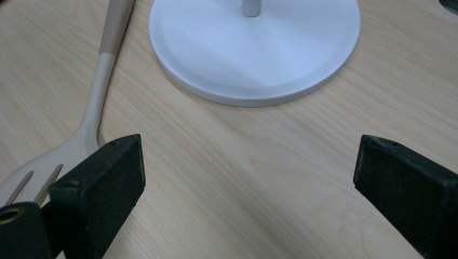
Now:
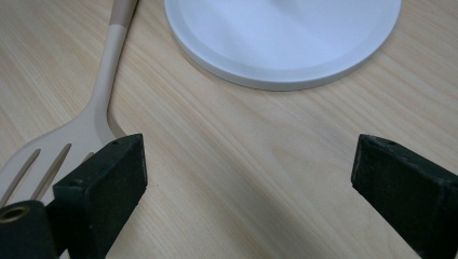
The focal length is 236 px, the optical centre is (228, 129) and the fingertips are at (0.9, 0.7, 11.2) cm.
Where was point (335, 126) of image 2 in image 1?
[308, 137]
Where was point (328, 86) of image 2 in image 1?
[300, 101]
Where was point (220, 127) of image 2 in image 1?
[203, 143]
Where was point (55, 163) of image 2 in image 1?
[48, 182]
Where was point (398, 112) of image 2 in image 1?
[364, 121]
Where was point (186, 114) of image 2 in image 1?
[171, 132]
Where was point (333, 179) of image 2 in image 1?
[308, 186]
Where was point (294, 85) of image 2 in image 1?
[269, 101]
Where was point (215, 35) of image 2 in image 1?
[196, 59]
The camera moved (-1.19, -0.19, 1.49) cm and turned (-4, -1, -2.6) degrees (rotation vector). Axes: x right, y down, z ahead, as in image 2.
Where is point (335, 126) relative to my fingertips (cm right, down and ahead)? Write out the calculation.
Match in image 1: (308, 137)
Lens distortion: small
Corrected for the turn = (308, 137) rotated by (4, 1, 2.6) degrees = (313, 124)
Shift in x = 313 - 335 = -22 px
Pixels from centre = 313 - 228 = 85 px
Depth = (focal length * move right - pixels from centre * move ahead) / shift = (236 * (-1.19) - 85 * 1.49) / (-22) = (-280.84 - 126.65) / (-22) = -407.49 / (-22) = 18.5 cm
Right of the camera = (x - centre x) * depth / focal length = (335 - 228) * 18.5 / 236 = 8.4 cm
Down from the camera = (y - centre y) * depth / focal length = (126 - 129) * 18.5 / 236 = -0.2 cm
Offset = (right, down, depth) - fingertips = (8.4, -0.2, 18.5) - (0.9, 0.7, 11.2) = (7.5, -0.9, 7.3) cm
Is that point where the fingertips would close? no
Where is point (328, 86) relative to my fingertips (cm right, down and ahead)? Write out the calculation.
Match in image 1: (300, 101)
Lens distortion: small
Corrected for the turn = (300, 101) rotated by (4, 1, 2.6) degrees = (307, 87)
Shift in x = 307 - 328 = -21 px
Pixels from centre = 307 - 228 = 79 px
Depth = (focal length * move right - pixels from centre * move ahead) / shift = (236 * (-1.19) - 79 * 1.49) / (-21) = (-280.84 - 117.71) / (-21) = -398.55 / (-21) = 19.0 cm
Right of the camera = (x - centre x) * depth / focal length = (328 - 228) * 19.0 / 236 = 8.1 cm
Down from the camera = (y - centre y) * depth / focal length = (86 - 129) * 19.0 / 236 = -3.5 cm
Offset = (right, down, depth) - fingertips = (8.1, -3.5, 19.0) - (0.9, 0.7, 11.2) = (7.2, -4.2, 7.8) cm
Is that point where the fingertips would close? no
